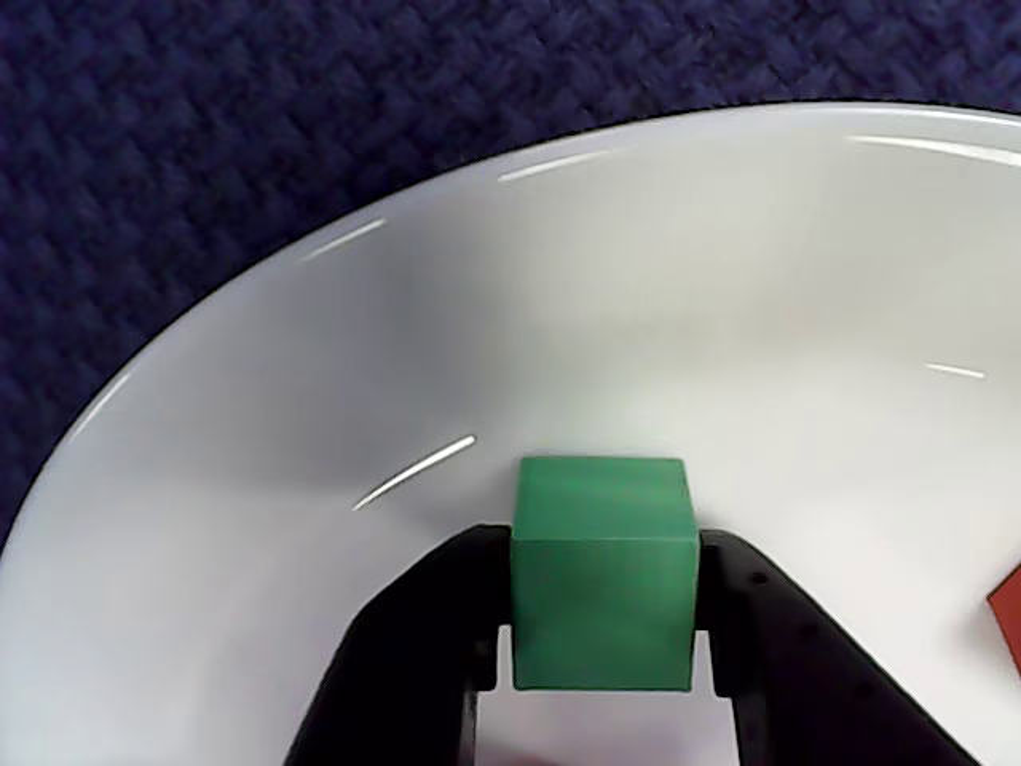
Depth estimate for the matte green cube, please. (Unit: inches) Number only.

3.7

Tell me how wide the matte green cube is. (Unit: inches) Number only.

0.8

